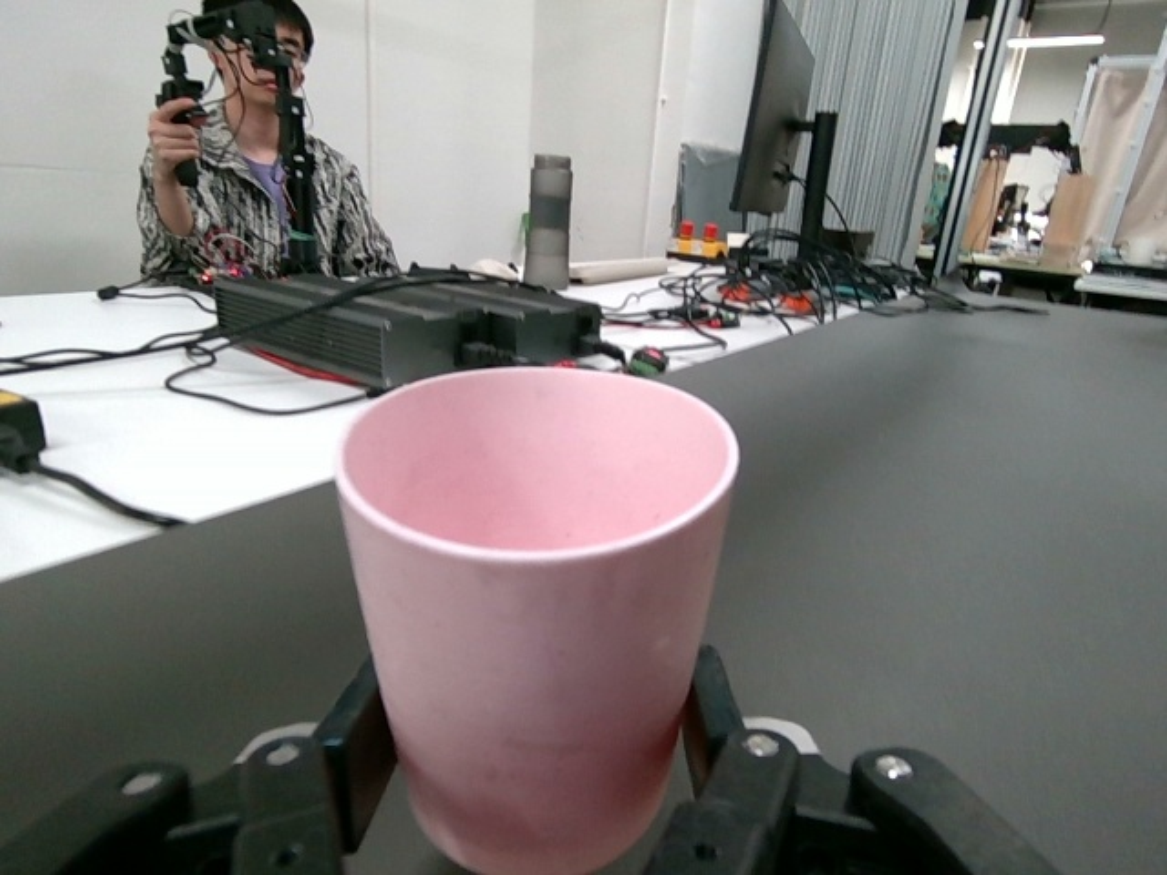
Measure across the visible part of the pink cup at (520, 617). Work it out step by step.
Real span ≈ 5.5 cm
Edges: (357, 585), (695, 652)
Span in the image = √((695 − 357)² + (652 − 585)²) = 345 px
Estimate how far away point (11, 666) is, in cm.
22.3
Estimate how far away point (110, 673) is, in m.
0.224
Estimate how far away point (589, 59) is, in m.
2.635
